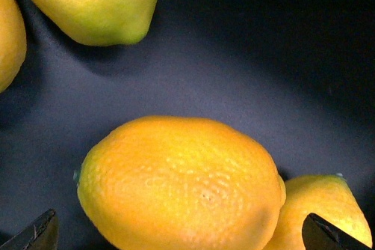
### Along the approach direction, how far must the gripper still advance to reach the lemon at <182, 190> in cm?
1 cm

